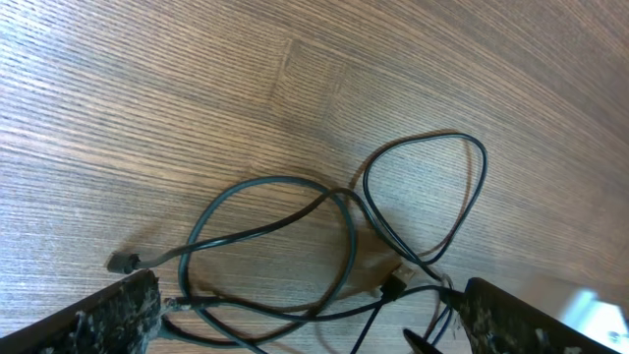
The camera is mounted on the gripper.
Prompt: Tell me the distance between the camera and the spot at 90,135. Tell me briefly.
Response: Around 6.1 inches.

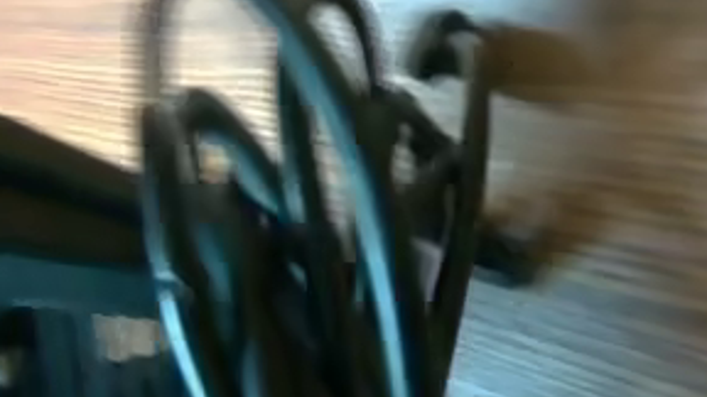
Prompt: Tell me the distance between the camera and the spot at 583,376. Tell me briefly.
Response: Around 6.4 inches.

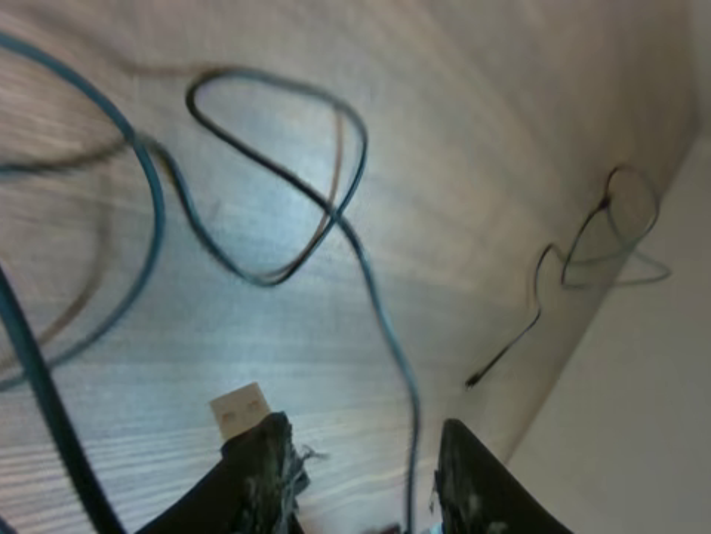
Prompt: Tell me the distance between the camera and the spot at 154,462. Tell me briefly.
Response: Around 11.2 inches.

